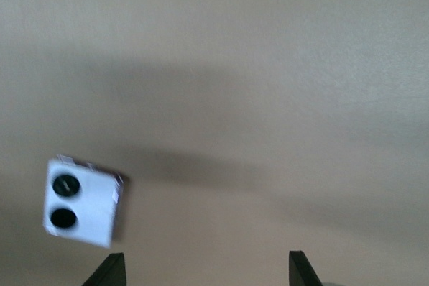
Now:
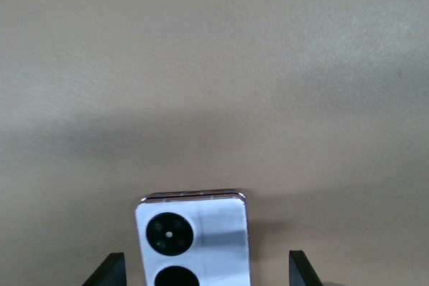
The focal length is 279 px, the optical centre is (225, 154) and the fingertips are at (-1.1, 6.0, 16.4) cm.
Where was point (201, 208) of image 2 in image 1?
[90, 179]
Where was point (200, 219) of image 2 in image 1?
[88, 186]
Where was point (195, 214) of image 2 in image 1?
[86, 181]
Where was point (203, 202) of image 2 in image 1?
[91, 175]
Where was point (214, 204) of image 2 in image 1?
[98, 179]
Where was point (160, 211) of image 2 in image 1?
[66, 172]
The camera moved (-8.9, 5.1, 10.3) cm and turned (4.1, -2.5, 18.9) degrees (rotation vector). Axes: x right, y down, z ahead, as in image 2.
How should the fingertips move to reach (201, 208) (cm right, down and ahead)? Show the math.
Match in image 1: (90, 179)
Lens distortion: small
Corrected for the turn = (90, 179) rotated by (-4.1, 2.5, -18.9) degrees = (121, 239)
Parallax in x = 121 - 201 = -80 px
Pixels from centre = 121 - 225 = -104 px
Depth = (focal length × move right - pixels from centre × move ahead) / parallax = (279 × (-8.9) - (-104) × 10.3) / (-80) = (-2483.1 - (-1071.2)) / (-80) = -1411.9 / (-80) = 17.6 cm
Right of the camera = (x - centre x) × depth / focal length = (201 - 225) × 17.6 / 279 = -1.5 cm
Down from the camera = (y - centre y) × depth / focal length = (208 - 154) × 17.6 / 279 = 3.4 cm
Offset = (right, down, depth) - fingertips = (-1.5, 3.4, 17.6) - (-1.1, 6.0, 16.4) = (-0.4, -2.6, 1.2) cm
If I closed now, would that point be between the fingertips? no
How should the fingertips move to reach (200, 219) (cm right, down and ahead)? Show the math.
Match in image 1: (88, 186)
Lens distortion: small
Corrected for the turn = (88, 186) rotated by (-4.1, 2.5, -18.9) degrees = (121, 246)
Parallax in x = 121 - 200 = -79 px
Pixels from centre = 121 - 225 = -104 px
Depth = (focal length × move right - pixels from centre × move ahead) / parallax = (279 × (-8.9) - (-104) × 10.3) / (-79) = (-2483.1 - (-1071.2)) / (-79) = -1411.9 / (-79) = 17.9 cm
Right of the camera = (x - centre x) × depth / focal length = (200 - 225) × 17.9 / 279 = -1.6 cm
Down from the camera = (y - centre y) × depth / focal length = (219 - 154) × 17.9 / 279 = 4.2 cm
Offset = (right, down, depth) - fingertips = (-1.6, 4.2, 17.9) - (-1.1, 6.0, 16.4) = (-0.5, -1.8, 1.5) cm
If I closed now, would that point be between the fingertips? no
